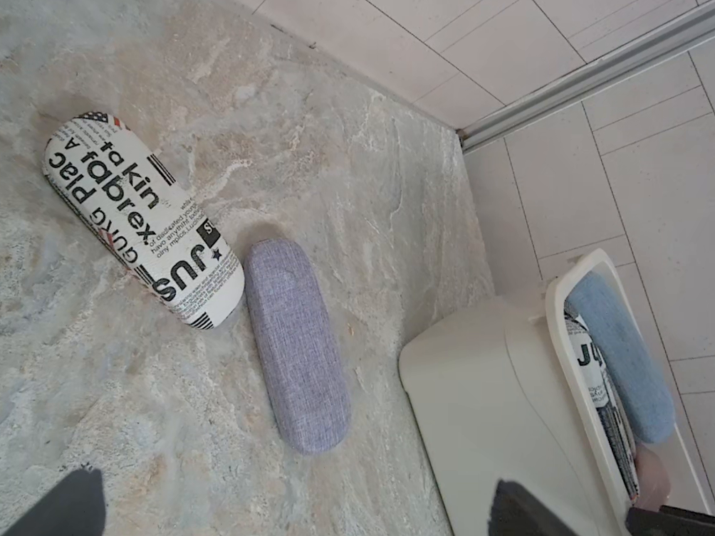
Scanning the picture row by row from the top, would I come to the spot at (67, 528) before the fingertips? No.
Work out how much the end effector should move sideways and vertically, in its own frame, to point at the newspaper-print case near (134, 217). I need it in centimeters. Go 10.6 centimeters to the left and 5.0 centimeters down.
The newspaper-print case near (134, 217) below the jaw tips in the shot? No.
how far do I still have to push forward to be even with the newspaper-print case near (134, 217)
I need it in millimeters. Still 205 millimeters.
